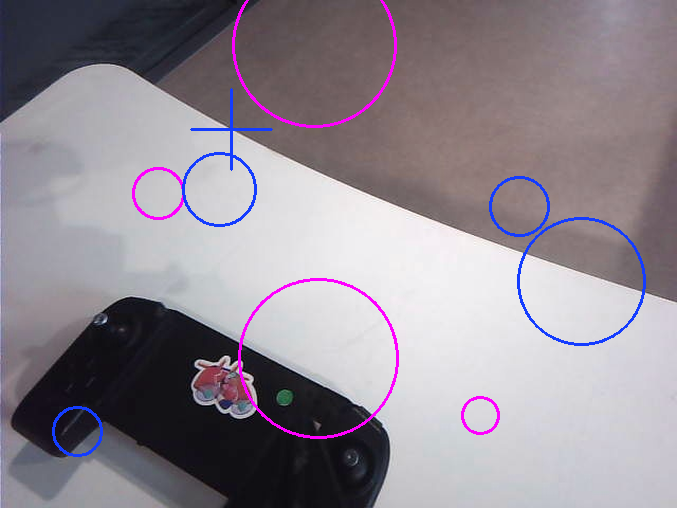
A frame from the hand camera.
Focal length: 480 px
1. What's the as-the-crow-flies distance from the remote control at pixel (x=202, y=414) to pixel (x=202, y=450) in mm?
That's roughly 21 mm.
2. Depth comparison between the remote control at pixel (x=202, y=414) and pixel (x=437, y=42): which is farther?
Pixel (x=437, y=42) is farther.
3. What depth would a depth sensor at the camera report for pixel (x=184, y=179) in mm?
Somewhere near 433 mm.
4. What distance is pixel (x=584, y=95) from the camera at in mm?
Estimated at 1600 mm.
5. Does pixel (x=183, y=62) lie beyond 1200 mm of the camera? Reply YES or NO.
YES.
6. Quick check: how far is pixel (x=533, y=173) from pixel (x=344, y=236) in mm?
Close to 1177 mm.
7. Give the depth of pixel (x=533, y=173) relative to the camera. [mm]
I'd say 1415 mm.
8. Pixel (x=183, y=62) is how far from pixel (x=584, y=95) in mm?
About 1387 mm, straight-line.
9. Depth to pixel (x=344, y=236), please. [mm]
Close to 399 mm.
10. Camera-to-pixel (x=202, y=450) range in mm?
283 mm or so.
